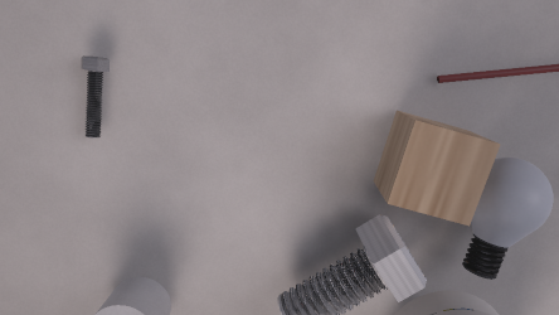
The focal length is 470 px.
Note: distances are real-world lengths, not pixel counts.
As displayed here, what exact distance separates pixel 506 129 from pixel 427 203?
0.178ft

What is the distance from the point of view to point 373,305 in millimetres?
205

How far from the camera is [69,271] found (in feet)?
0.678

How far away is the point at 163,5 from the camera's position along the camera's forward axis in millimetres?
182

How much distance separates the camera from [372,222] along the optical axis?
179 millimetres

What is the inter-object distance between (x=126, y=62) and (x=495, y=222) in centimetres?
15.3

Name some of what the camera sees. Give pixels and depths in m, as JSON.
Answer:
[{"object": "bulb", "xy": [506, 213], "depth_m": 0.164}, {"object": "bolt", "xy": [354, 280], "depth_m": 0.179}, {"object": "cube", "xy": [434, 168], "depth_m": 0.160}]

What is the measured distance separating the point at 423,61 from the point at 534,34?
0.044 m

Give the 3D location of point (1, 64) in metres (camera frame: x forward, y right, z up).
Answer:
(0.189, -0.109, 0.036)

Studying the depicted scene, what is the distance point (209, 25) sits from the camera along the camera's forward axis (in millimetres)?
183

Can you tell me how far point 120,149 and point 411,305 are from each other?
0.140 meters

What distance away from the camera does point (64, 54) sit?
7.36 inches

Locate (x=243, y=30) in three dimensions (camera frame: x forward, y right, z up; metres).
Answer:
(0.183, -0.014, 0.049)

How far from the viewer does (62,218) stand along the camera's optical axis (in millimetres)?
201

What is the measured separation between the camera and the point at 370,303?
0.205 metres
